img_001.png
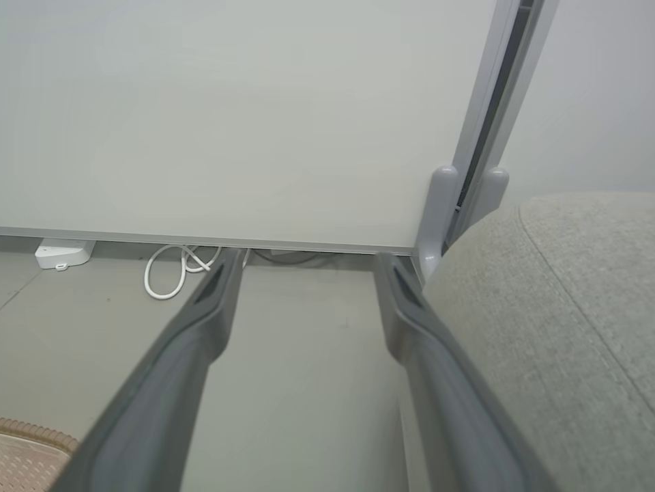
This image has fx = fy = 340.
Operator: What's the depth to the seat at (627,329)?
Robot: 147 mm
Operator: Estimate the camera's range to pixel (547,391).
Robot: 153 mm
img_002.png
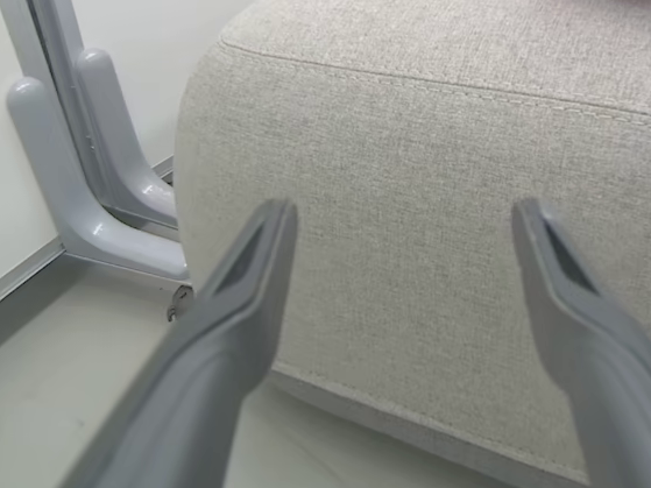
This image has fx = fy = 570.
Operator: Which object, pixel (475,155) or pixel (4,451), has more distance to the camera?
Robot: pixel (4,451)
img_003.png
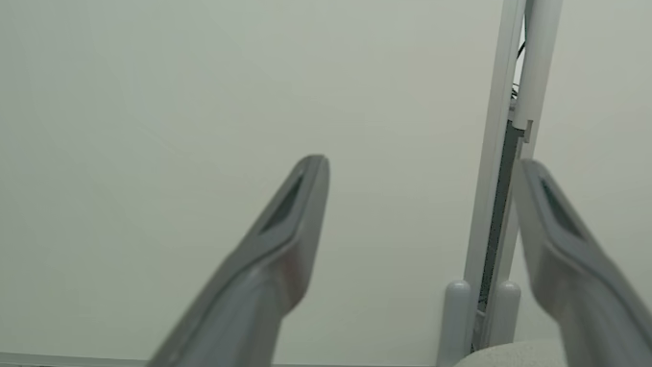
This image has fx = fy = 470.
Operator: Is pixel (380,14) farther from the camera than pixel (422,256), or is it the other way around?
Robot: pixel (422,256)
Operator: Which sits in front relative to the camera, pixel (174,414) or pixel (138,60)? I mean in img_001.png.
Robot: pixel (174,414)
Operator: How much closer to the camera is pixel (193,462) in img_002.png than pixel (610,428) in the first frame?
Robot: 53 mm
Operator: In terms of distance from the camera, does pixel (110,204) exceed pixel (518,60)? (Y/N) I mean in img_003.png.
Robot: Y
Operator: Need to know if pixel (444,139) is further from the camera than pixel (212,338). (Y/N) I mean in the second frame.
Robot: Y
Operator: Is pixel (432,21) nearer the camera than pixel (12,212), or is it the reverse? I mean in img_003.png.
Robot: pixel (432,21)
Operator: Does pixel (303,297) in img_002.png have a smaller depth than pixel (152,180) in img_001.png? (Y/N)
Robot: Y
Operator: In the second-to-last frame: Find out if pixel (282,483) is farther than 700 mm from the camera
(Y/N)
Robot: N
